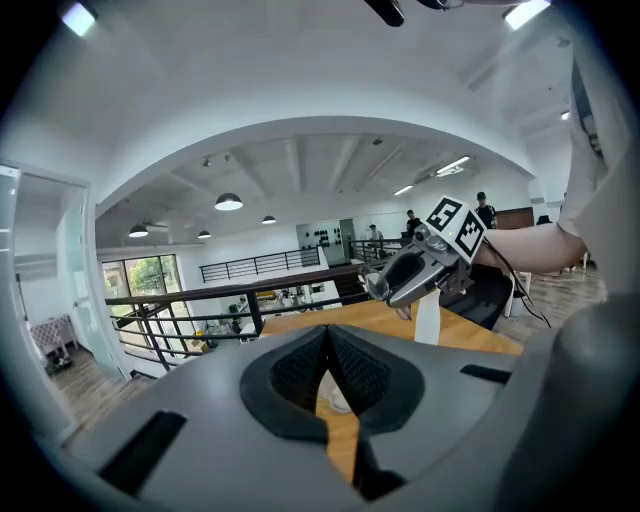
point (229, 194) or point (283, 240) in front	Point (229, 194).
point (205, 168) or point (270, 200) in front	Point (205, 168).
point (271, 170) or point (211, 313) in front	Point (271, 170).
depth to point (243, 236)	7.29 metres.
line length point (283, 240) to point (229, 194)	5.13 metres.
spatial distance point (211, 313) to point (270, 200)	7.05 metres.
